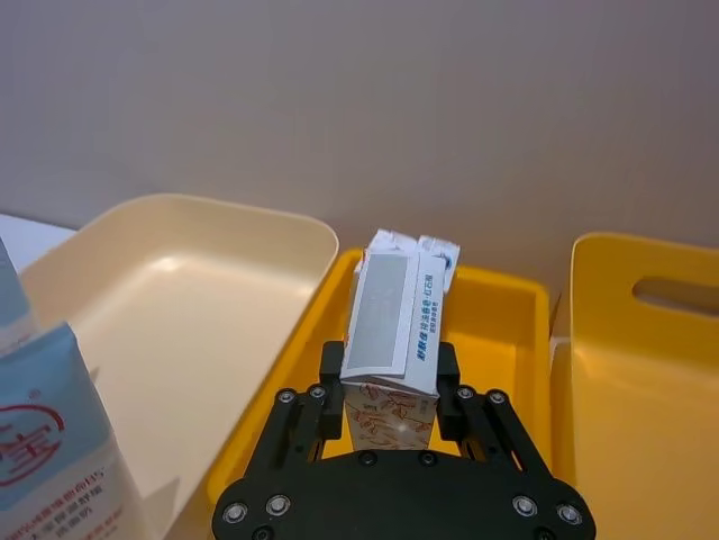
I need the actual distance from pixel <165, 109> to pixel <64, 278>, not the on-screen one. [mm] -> 183 mm
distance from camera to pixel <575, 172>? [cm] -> Around 32.8 cm.
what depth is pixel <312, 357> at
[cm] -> Its depth is about 33.4 cm.
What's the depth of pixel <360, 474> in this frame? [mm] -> That's 117 mm.
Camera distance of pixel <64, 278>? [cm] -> Roughly 40.6 cm.
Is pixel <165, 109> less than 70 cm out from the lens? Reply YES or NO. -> YES
